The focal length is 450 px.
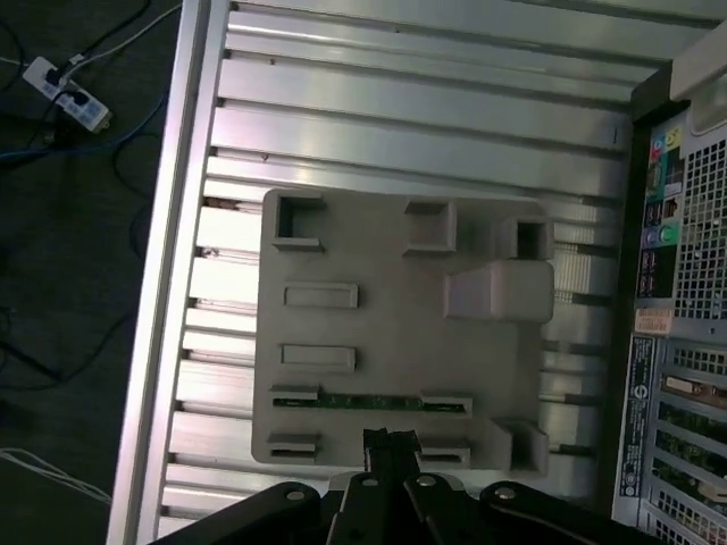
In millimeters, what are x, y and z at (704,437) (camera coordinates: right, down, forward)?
(214, 100, 279)

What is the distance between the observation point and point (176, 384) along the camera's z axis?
344 millimetres

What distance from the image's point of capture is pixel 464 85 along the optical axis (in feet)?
1.17

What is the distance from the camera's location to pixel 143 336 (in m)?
0.34

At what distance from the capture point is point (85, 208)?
1.16 m

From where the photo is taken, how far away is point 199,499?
33.9 cm

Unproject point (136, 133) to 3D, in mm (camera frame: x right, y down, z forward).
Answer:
(-597, -382, 1175)

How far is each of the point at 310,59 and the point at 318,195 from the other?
12.7 centimetres

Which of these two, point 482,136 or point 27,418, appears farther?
point 27,418

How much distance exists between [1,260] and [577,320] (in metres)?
1.37

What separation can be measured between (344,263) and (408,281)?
5.0cm

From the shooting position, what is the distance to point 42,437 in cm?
115.0

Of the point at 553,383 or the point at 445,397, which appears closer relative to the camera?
the point at 445,397

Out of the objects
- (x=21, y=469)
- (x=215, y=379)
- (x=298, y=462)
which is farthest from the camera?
(x=21, y=469)

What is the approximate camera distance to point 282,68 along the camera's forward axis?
1.157ft

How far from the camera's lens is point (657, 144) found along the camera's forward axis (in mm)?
330

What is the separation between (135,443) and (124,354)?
0.94 m
